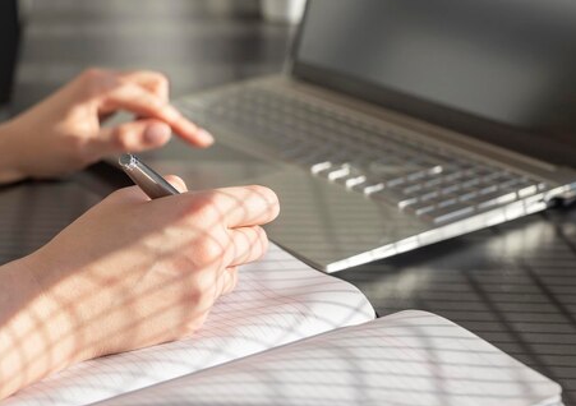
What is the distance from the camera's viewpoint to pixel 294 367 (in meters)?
0.59

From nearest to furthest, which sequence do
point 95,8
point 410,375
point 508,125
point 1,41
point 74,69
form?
1. point 410,375
2. point 508,125
3. point 74,69
4. point 95,8
5. point 1,41

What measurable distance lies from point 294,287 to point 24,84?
0.69 m

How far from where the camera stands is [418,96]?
3.53 feet

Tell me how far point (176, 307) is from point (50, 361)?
8cm

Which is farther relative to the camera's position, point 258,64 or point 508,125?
point 258,64

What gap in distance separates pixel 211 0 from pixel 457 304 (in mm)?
1097

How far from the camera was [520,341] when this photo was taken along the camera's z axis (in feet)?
2.30

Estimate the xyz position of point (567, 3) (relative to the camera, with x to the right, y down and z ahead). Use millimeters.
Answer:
(231, -165, 944)

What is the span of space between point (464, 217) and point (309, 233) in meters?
0.12

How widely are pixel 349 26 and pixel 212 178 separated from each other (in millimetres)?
291

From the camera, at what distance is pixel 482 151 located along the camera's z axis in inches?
38.8

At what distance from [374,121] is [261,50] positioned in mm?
421

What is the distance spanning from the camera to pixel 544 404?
56 cm

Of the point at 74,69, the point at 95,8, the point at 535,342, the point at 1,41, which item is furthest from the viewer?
the point at 1,41

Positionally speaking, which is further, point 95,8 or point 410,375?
point 95,8

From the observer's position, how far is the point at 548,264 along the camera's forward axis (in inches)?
32.1

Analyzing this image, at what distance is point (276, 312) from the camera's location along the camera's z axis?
688mm

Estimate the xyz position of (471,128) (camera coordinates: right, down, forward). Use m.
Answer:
(0.16, -0.07, 1.02)

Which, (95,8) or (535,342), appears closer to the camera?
(535,342)

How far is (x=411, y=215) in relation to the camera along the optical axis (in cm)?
86

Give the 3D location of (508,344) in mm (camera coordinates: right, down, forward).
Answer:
(134, 86, 697)

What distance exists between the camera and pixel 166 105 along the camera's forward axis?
105cm
